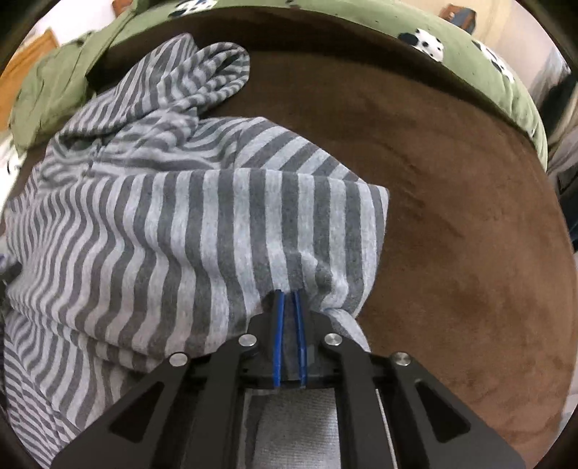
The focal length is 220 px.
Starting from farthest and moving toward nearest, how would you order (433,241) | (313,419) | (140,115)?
(140,115) > (433,241) > (313,419)

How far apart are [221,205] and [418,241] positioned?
135 millimetres

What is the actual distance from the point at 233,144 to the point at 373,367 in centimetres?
15.7

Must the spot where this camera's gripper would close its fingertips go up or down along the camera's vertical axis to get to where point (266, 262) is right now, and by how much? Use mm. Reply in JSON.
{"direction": "up", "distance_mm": 25}

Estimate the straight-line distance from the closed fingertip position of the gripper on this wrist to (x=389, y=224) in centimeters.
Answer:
8.7

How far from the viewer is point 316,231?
12.1 cm

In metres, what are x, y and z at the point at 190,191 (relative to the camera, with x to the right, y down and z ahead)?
(-0.059, -0.030, 0.123)

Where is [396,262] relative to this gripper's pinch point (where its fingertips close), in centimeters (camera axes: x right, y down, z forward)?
(7.0, -2.2, 0.5)

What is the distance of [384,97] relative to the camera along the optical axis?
219 mm

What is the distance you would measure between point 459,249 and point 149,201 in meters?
0.228

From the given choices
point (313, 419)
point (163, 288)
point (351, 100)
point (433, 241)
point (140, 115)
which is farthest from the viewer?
point (351, 100)

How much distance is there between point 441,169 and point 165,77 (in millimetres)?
304

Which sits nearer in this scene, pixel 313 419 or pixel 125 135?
pixel 313 419

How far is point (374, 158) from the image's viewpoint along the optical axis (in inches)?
6.77

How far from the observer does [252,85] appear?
8.62 inches

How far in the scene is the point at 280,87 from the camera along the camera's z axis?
0.216m

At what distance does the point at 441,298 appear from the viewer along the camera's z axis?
0.123 meters

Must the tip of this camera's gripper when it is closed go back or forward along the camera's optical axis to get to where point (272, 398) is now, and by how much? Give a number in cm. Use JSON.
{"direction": "back", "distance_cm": 4.0}

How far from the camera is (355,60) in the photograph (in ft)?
0.855

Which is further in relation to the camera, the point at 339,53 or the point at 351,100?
the point at 339,53

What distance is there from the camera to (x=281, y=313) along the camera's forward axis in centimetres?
9.5

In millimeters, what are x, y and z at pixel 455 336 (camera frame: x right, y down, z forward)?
(117, 67, 111)

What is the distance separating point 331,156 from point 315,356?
13.4cm

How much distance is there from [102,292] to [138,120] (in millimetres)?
169

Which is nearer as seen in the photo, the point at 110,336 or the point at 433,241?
the point at 110,336

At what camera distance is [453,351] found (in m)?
0.107

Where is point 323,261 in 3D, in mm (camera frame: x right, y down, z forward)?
(19, 11, 116)
